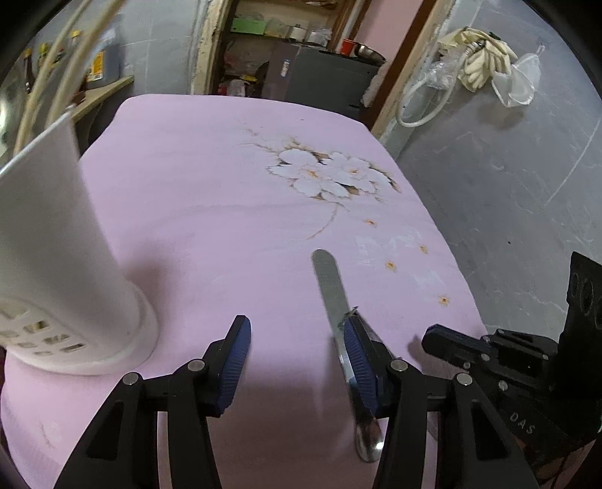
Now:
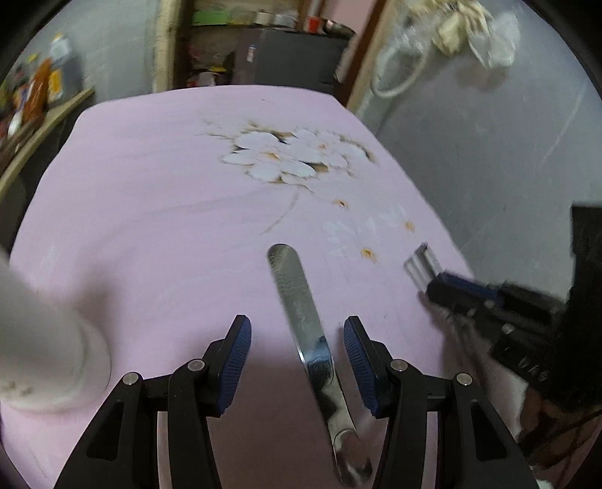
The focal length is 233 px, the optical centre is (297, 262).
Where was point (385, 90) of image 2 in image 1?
[409, 120]
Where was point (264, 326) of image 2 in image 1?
[305, 317]
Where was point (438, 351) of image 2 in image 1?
hidden
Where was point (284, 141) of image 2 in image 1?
[322, 162]
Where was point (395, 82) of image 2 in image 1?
[419, 113]
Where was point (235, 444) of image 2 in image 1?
[274, 414]
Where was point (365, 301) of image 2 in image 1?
[387, 303]
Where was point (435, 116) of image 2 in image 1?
[453, 149]
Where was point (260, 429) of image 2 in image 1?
[297, 402]
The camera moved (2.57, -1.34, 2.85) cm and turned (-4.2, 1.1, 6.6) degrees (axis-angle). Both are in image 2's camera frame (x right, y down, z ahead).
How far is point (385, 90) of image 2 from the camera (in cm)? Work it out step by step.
Match in image 1: (409, 120)
Lens distortion: too large to triangulate
Depth by eye: about 64.4 cm
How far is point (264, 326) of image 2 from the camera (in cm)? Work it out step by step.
Match in image 1: (305, 317)
Lens distortion: small
Corrected for the turn = (305, 317) rotated by (4.2, -1.1, -6.6) degrees = (306, 298)
Shift in x = 306 - 264 = 42 px
Pixels from centre = 306 - 297 = 9 px
Depth = (focal length * move right - pixels from centre * move ahead) / shift = (233 * 2.57 - 9 * 2.85) / 42 = (598.81 - 25.65) / 42 = 573.16 / 42 = 13.6 cm
